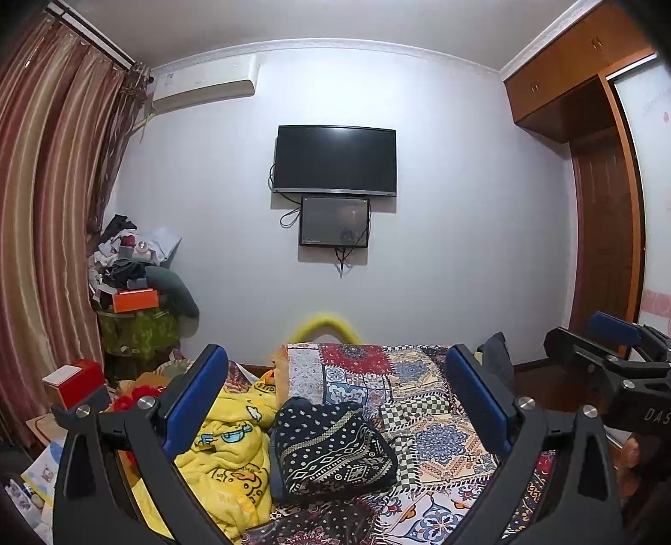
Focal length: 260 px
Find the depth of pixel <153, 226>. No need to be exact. 1.4 m
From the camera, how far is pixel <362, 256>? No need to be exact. 1.5 m
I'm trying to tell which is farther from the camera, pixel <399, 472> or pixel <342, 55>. pixel <342, 55>
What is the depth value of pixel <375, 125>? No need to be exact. 1.4 m
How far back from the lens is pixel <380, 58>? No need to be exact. 1.4 m
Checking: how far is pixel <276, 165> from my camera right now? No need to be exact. 1.4 m
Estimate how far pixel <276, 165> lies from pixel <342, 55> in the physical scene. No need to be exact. 1.0 m
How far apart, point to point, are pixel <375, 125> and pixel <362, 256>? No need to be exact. 0.8 m
